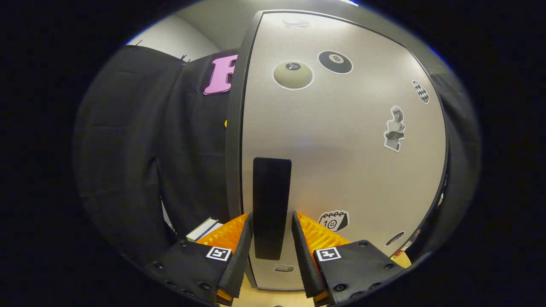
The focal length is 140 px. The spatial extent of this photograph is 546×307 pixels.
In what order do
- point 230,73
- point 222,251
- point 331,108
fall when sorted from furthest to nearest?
1. point 230,73
2. point 331,108
3. point 222,251

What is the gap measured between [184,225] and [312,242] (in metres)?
0.947

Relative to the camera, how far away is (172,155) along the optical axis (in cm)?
63.9

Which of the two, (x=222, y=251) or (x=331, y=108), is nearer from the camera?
(x=222, y=251)

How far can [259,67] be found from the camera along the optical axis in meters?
0.128

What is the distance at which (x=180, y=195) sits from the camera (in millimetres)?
645

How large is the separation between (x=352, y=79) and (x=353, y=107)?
0.043 metres

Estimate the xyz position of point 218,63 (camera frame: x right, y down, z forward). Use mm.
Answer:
(-367, -694, 623)

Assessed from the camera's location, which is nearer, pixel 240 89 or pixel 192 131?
pixel 240 89

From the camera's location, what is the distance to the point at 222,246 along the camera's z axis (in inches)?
2.70

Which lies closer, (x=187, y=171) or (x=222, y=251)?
(x=222, y=251)

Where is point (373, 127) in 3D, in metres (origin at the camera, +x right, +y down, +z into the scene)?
(0.108, -0.040, 0.125)

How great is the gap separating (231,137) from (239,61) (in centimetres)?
11.3

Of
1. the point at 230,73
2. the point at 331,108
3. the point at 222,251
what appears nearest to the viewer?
the point at 222,251

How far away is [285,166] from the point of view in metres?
0.129

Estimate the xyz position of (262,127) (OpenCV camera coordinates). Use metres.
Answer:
(-0.014, -0.036, 0.136)

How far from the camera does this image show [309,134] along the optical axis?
133 mm

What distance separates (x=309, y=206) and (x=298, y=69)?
17.6 cm

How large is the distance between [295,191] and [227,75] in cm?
81.3

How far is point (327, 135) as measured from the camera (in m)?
0.131

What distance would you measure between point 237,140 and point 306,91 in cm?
9.2

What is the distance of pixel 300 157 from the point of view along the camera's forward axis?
0.136 metres

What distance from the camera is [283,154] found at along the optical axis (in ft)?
0.447
